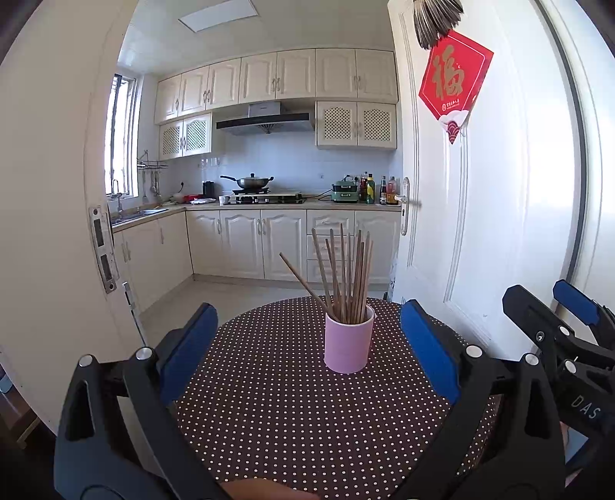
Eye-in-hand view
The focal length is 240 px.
Query: Please report the distance between the lens and point [382, 196]. Tell me briefly.
Result: The scene depth at point [382, 196] is 1.94 m.
Query: Is the white door at [480, 215] more than 0.3 m from where the picture was taken?
Result: Yes.
Query: am i right that point [464, 81] is further from camera than point [316, 410]
Result: Yes.
Query: how far away is point [122, 115] from the camera in this shot
Tell me briefly.
Result: The image puts point [122, 115] at a depth of 1.51 m.
